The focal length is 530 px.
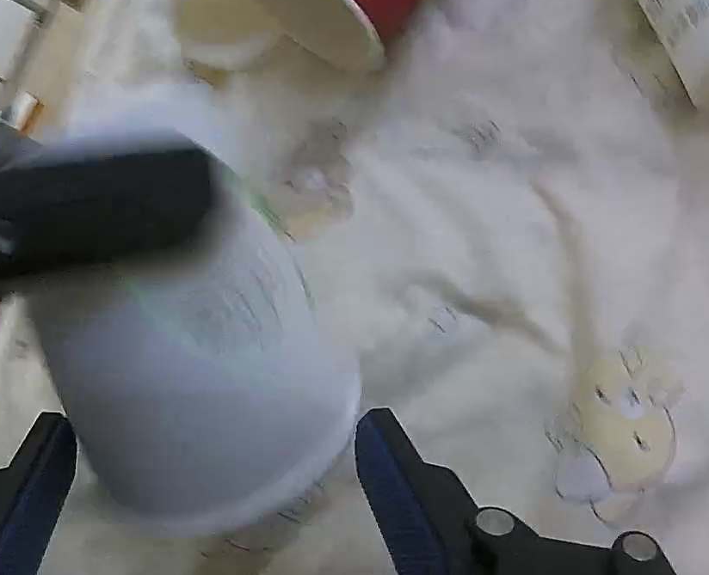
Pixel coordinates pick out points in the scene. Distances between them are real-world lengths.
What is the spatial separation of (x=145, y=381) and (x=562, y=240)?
158 mm

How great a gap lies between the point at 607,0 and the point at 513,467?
0.206 m

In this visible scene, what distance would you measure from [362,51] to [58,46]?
2250 mm

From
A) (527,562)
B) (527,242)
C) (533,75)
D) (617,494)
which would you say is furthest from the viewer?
(533,75)

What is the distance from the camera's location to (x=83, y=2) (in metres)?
0.930

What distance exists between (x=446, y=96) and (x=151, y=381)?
0.666ft

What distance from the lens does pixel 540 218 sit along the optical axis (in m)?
0.196

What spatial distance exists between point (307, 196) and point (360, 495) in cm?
14.1

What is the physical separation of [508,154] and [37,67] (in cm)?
246.9

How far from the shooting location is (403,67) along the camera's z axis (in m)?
0.255

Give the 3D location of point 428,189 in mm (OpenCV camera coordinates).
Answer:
(33, -42, 226)

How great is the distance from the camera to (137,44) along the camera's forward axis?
0.332 m

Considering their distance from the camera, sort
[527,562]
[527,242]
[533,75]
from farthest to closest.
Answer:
[533,75] > [527,242] > [527,562]

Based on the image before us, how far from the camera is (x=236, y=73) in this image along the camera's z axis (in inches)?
12.46

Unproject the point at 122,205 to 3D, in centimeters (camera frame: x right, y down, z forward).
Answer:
(-3.4, -1.2, 7.3)

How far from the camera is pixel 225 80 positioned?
31.9 centimetres

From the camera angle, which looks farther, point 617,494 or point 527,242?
point 527,242

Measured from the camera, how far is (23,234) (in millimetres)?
61

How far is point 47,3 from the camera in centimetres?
210.0

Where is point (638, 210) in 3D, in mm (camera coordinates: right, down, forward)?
(109, -28, 178)

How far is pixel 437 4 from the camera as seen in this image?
0.254 meters

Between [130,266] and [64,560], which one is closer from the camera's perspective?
[130,266]

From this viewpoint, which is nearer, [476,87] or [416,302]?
[416,302]
